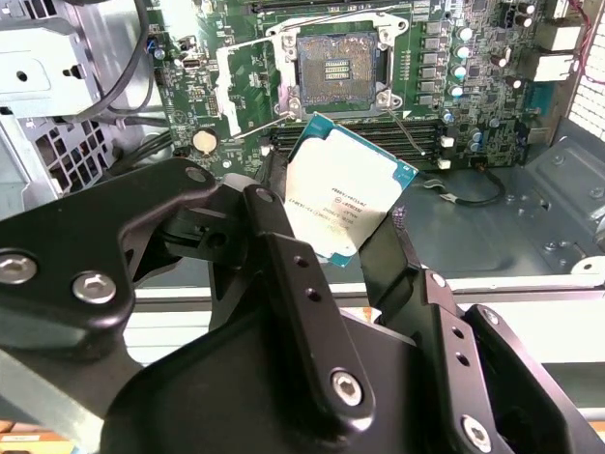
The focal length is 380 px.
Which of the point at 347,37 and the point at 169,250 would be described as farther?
the point at 347,37

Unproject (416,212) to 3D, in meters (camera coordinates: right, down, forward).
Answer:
(0.087, -0.011, 0.294)

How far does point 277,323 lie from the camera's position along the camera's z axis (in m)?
0.075

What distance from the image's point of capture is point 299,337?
0.222 feet

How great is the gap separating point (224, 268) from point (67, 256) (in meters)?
0.051

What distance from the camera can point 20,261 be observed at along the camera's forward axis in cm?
6.2

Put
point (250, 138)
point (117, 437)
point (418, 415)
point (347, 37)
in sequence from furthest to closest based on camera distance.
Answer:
point (250, 138), point (347, 37), point (418, 415), point (117, 437)

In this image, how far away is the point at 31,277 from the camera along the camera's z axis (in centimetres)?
6.1

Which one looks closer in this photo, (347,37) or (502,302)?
(502,302)

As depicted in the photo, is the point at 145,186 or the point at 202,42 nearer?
the point at 145,186

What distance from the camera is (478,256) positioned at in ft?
0.804

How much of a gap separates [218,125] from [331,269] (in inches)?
6.57

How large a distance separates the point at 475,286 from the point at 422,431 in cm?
16.6

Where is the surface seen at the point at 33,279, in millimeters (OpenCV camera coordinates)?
(-43, 8, 61)

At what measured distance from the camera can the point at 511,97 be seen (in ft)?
0.986

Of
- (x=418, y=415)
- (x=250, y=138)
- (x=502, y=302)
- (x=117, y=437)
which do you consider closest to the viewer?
(x=117, y=437)

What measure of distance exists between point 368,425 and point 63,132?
0.308 metres

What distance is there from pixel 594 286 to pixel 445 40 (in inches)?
7.53

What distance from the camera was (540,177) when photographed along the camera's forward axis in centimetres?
26.8

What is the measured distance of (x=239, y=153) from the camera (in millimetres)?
335

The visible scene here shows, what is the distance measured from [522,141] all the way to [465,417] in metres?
0.308

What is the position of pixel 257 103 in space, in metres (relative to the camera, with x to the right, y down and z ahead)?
(-0.036, -0.100, 0.309)

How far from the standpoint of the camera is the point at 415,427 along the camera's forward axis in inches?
2.73
